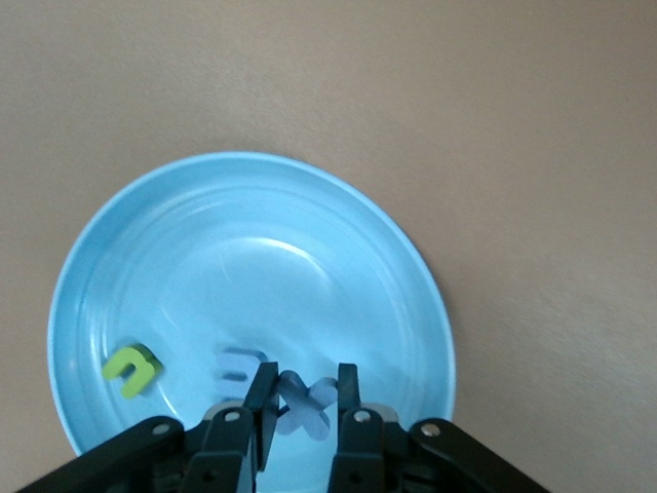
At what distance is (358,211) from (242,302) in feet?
0.25

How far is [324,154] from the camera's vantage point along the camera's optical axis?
0.20 meters

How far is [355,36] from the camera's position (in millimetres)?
191

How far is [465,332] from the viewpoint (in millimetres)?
195

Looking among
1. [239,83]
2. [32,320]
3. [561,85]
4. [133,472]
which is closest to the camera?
[133,472]

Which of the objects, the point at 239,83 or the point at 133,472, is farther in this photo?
the point at 239,83

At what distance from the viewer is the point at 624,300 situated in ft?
0.60

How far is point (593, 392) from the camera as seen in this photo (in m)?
0.19

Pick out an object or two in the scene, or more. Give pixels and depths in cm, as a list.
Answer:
- blue letter (306, 402): 16.2 cm

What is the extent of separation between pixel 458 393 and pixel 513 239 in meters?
0.08

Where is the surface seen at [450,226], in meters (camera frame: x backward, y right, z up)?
(-0.192, 0.057, 0.012)

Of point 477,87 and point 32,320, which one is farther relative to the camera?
point 32,320

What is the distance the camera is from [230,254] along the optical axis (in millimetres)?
202

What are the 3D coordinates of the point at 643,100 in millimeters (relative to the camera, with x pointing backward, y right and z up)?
(-177, 139, 67)

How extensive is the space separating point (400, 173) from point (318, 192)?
0.140 ft

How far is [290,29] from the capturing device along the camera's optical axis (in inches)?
7.70

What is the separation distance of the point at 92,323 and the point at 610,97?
0.28 meters

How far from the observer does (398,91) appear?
19.1 centimetres
